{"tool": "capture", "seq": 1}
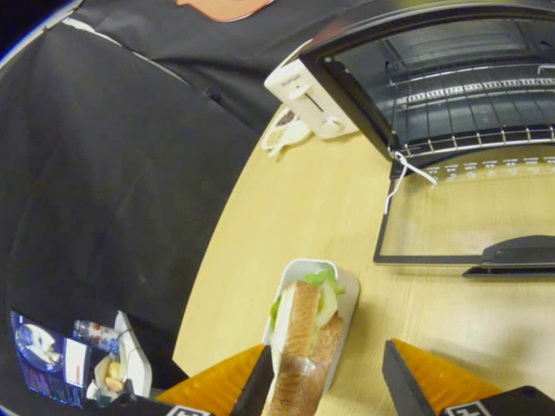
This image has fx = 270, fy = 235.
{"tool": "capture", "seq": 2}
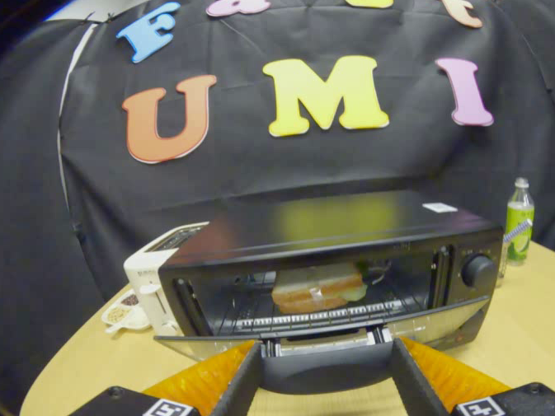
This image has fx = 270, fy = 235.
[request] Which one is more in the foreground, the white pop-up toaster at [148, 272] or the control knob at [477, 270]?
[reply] the control knob
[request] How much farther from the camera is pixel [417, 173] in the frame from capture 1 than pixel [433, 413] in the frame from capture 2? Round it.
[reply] 21 centimetres
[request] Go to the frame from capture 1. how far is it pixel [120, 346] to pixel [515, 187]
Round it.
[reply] 106 centimetres
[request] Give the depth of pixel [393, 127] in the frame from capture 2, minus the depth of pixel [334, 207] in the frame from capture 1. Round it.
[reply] 39 centimetres
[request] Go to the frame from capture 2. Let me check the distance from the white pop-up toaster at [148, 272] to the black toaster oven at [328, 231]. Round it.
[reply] 24 centimetres
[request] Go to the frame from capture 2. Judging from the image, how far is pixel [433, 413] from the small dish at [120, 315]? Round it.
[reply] 53 centimetres
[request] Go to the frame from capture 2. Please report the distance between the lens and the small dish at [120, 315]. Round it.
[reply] 41 centimetres
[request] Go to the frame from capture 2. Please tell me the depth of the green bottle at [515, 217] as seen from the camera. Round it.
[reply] 37 centimetres
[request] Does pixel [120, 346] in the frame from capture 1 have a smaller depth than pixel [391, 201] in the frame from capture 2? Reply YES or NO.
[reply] NO
